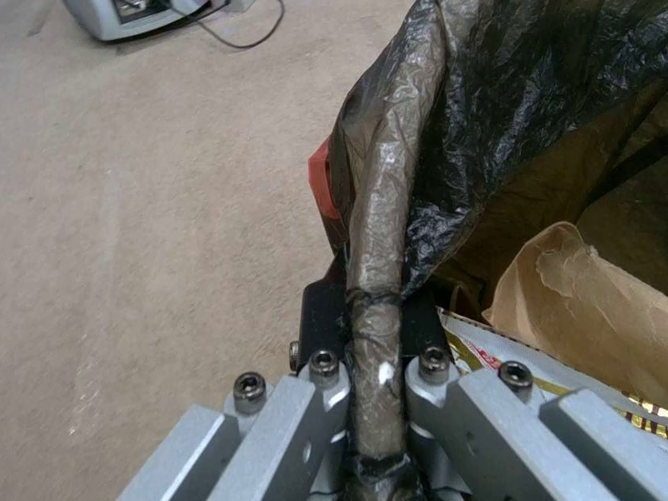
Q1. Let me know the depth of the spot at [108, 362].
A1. 637 mm

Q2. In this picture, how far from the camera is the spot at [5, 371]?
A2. 646 mm

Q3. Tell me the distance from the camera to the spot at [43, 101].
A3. 1114 mm

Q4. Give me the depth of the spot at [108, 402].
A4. 599 mm

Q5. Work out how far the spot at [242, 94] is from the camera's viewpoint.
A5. 1000 mm

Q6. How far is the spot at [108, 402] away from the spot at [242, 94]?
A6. 635 mm

